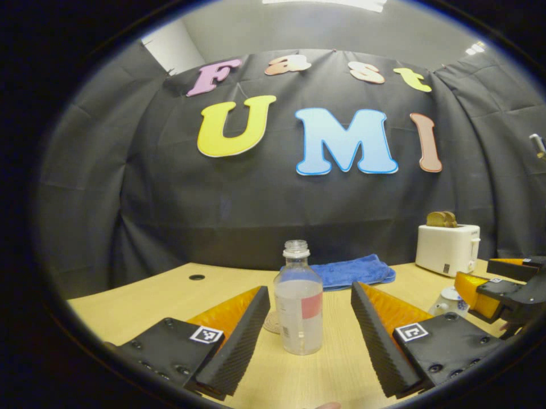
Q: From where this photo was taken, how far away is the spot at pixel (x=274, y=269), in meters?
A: 0.632m.
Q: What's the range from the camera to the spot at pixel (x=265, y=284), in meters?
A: The depth is 0.509m.
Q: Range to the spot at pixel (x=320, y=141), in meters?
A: That's 0.607m.
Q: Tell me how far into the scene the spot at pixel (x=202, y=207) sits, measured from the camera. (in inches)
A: 27.2in or so.
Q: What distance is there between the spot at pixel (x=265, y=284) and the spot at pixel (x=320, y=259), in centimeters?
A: That's roughly 21.7cm.
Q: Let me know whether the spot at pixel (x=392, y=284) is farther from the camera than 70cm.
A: no
